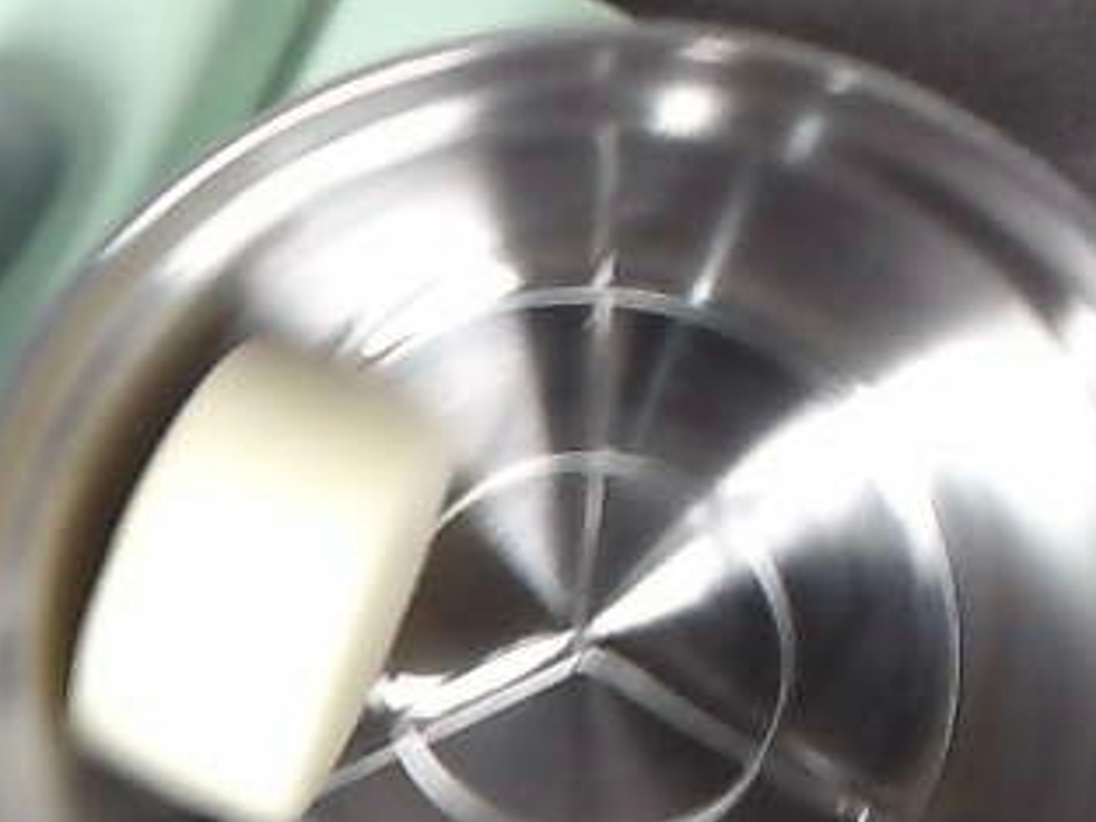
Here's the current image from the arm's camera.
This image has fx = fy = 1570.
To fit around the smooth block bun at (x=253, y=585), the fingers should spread 3.7 cm.
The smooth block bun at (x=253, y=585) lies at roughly 19.0 cm from the camera.
